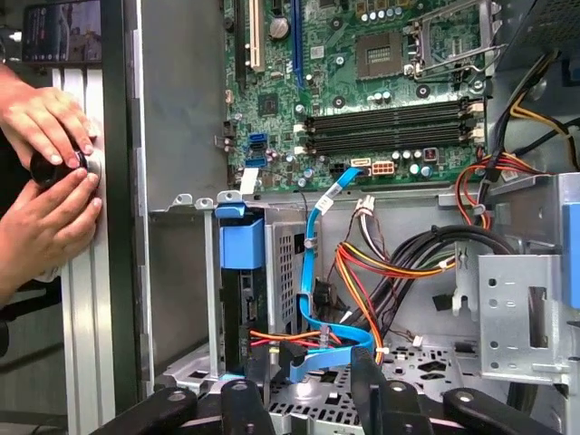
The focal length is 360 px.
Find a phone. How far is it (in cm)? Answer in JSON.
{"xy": [61, 32], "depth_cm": 46.0}
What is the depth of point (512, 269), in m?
0.169
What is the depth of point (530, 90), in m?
0.296
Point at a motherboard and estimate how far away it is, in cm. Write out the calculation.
Pixel: (327, 94)
Edges: (226, 96), (484, 96)
Span in the image = 484 - 226 = 258 px
Actual span: about 24.3 cm
Depth = focal length * actual span / span in the image = 360 * 24.3 / 258 = 33.9 cm
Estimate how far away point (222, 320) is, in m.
0.231
